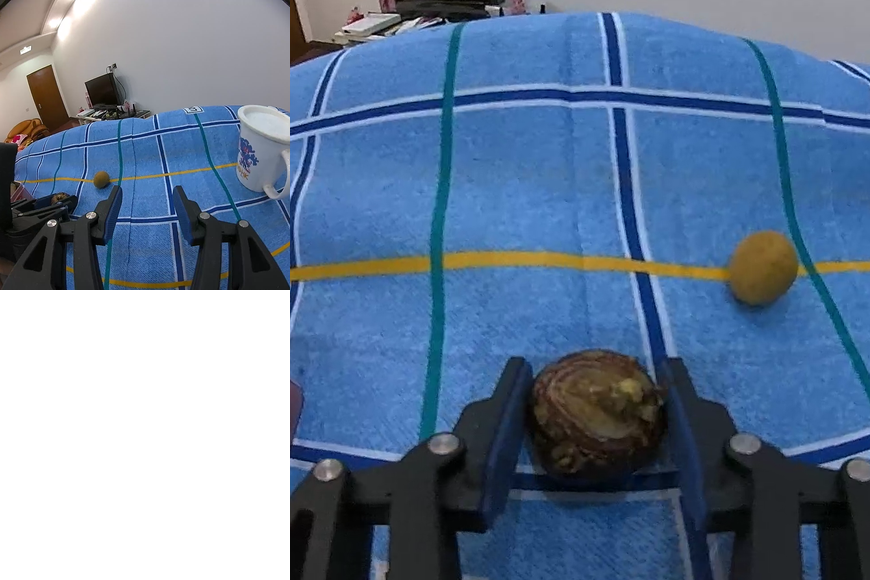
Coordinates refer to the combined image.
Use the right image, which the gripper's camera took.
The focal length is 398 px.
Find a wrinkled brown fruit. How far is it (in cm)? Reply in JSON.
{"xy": [597, 421], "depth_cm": 9.6}
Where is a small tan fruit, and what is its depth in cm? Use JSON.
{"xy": [764, 268], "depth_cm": 13.3}
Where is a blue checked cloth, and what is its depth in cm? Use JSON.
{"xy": [527, 189], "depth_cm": 16.6}
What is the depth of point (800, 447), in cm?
10.7
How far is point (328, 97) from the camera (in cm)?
16.2
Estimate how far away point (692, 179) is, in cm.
17.0
